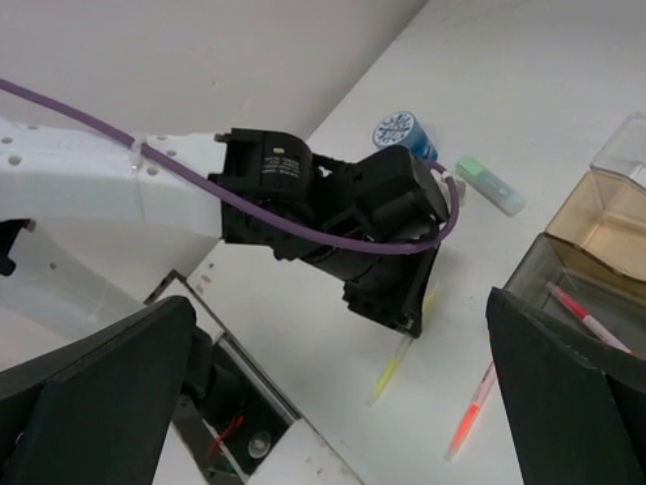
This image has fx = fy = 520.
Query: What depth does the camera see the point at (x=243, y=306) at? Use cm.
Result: Close to 74.9 cm.
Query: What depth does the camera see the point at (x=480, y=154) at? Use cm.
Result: Close to 65.1 cm.
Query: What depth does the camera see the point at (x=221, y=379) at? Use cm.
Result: Close to 61.6 cm.
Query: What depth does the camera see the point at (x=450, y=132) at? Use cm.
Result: Close to 70.8 cm.
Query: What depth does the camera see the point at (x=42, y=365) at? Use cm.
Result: Close to 9.7 cm.
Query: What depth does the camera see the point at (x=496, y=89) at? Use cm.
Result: Close to 70.4 cm.
